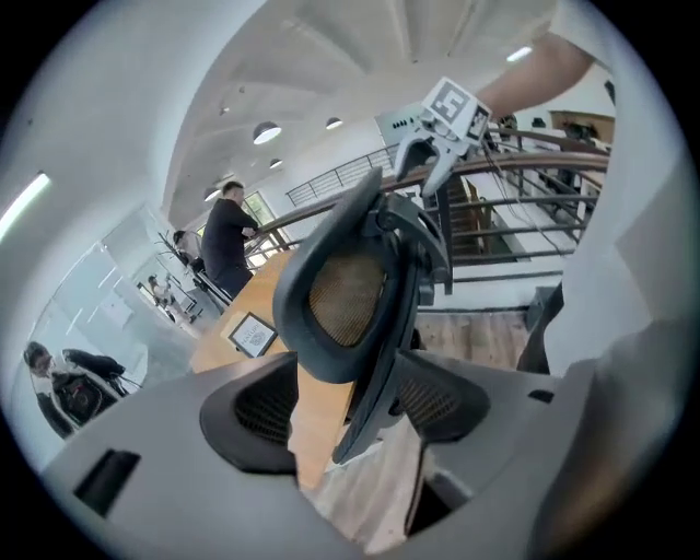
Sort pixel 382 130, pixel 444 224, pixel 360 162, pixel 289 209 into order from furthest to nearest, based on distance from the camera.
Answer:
pixel 289 209
pixel 360 162
pixel 382 130
pixel 444 224

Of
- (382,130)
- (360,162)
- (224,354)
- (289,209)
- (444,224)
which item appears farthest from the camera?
(289,209)

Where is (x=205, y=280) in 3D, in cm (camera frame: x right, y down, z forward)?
(-195.8, 5.8, 183.7)

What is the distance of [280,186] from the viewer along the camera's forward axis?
6.44m

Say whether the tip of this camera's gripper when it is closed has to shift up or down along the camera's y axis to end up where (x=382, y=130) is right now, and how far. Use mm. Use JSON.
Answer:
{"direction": "up", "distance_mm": 5233}

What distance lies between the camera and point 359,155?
5.39 m

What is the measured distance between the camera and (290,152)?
5.41 m

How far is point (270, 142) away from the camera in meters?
4.82

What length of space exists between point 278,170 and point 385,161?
14.332ft

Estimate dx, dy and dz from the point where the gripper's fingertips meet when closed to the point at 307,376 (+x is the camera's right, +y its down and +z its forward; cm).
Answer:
(-12.8, 24.4, 32.6)

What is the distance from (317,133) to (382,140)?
233.7cm

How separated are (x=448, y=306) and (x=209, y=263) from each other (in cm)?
198.9

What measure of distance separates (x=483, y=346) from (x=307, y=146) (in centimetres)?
733.8

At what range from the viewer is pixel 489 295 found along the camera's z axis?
3.302ft

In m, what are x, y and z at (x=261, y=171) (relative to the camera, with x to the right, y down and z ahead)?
(-3.232, -3.943, 5.140)

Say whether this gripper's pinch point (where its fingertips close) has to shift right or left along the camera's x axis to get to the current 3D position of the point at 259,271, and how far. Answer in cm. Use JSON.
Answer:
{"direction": "left", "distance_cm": 69.4}

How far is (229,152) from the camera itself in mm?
3495

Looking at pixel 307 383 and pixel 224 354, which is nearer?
pixel 307 383

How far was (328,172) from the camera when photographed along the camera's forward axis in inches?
237.08

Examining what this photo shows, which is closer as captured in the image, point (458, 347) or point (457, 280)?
point (458, 347)

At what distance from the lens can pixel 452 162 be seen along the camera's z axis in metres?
0.22

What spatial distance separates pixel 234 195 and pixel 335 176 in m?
6.01

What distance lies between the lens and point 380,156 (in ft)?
17.51

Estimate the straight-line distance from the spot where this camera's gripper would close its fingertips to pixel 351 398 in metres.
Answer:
0.35

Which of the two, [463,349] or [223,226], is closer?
[463,349]

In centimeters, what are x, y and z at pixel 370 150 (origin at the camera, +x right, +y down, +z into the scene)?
(80.5, -465.9, 519.2)

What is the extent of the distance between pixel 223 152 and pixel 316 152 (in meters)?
3.35
